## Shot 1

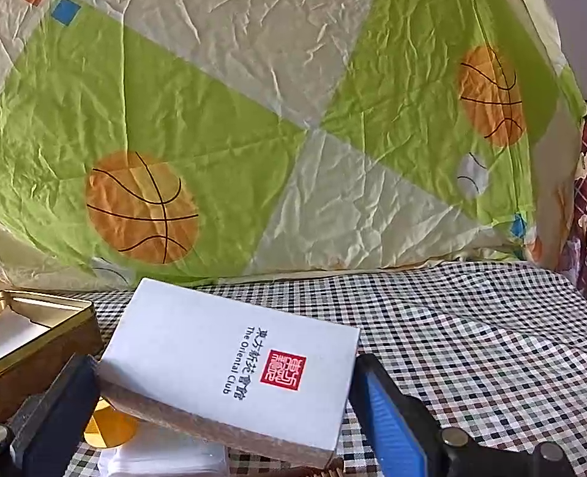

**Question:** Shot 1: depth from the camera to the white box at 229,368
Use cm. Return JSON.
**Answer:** {"result_cm": 10.1}

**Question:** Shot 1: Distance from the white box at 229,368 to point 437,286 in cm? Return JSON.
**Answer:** {"result_cm": 42.7}

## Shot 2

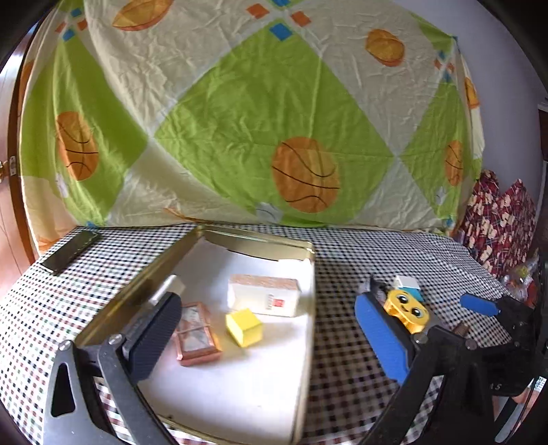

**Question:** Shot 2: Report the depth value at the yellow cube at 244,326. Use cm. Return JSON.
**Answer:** {"result_cm": 18.4}

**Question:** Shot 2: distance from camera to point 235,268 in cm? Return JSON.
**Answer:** {"result_cm": 31.6}

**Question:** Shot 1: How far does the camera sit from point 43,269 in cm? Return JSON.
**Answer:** {"result_cm": 49.2}

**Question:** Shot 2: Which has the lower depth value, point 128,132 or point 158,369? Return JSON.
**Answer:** {"result": "point 158,369"}

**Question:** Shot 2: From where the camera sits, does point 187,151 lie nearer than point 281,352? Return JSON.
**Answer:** {"result": false}

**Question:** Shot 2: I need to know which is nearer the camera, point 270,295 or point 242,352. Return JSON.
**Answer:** {"result": "point 242,352"}

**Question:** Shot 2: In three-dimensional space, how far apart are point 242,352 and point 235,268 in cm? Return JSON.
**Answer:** {"result_cm": 14.9}

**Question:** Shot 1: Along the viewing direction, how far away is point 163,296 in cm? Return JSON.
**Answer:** {"result_cm": 11.6}

